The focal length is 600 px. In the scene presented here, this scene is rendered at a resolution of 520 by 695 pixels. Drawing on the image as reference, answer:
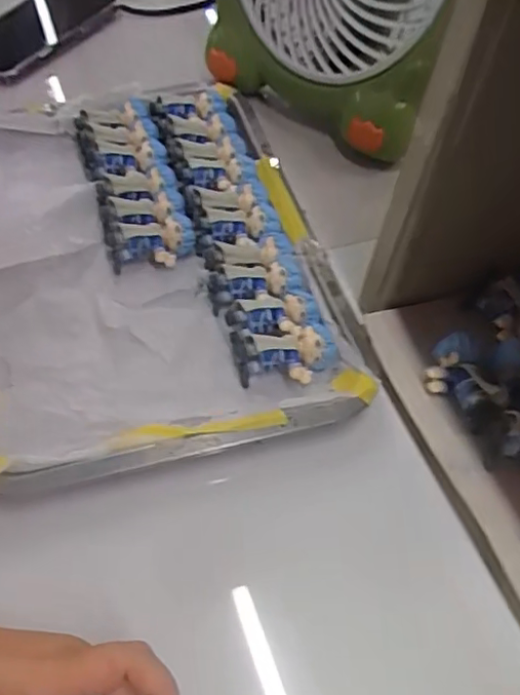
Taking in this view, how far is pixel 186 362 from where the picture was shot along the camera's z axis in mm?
392

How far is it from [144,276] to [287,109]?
0.22m

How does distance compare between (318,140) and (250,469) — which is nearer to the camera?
(250,469)

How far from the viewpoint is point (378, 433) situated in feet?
1.20

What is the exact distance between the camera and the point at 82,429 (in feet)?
1.12

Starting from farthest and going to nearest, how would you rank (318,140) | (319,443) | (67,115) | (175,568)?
(318,140), (67,115), (319,443), (175,568)

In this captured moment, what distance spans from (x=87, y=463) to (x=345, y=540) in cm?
15.4

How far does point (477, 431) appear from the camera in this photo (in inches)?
14.15

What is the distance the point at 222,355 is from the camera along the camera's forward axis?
1.297ft

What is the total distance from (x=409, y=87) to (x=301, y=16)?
0.13 meters

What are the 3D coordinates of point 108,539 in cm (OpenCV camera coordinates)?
(-8.6, 10.9, 32.2)

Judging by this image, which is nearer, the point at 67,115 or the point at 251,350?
the point at 251,350

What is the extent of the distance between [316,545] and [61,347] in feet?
0.67

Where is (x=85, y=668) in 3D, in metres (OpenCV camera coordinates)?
(-0.070, 0.128, 0.219)

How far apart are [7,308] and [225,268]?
0.15m

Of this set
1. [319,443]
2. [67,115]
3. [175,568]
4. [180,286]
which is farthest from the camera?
[67,115]

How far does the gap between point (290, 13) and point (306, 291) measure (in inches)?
10.96

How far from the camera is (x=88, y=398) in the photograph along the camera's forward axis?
36.3cm

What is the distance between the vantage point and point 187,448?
0.33m

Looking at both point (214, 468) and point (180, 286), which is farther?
point (180, 286)

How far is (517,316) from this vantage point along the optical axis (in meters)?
0.39

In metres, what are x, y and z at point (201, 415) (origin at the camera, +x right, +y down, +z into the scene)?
(-0.036, 0.042, 0.362)

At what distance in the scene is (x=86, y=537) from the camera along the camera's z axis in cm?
31.9
